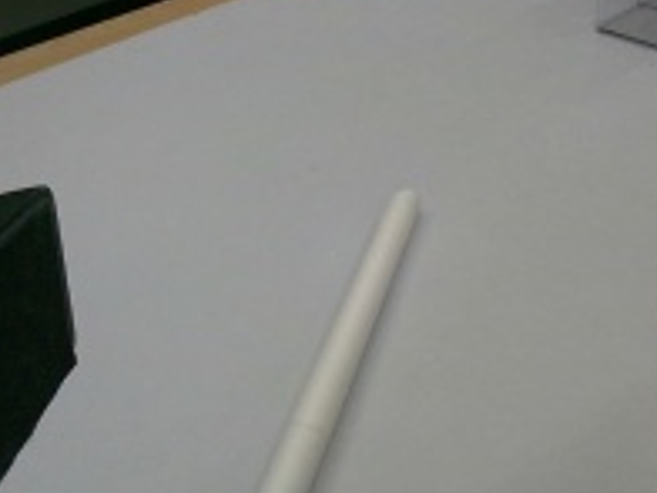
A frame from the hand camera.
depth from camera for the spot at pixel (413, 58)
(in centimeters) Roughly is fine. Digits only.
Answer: 41
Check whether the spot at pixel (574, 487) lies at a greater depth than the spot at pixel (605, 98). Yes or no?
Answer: No.
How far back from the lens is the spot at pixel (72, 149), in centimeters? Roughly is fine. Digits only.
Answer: 37
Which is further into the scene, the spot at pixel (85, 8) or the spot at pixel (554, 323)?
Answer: spot at pixel (85, 8)
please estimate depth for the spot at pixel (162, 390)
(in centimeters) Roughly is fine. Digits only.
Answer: 24
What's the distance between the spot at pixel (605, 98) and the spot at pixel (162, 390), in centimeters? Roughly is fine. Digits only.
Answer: 25
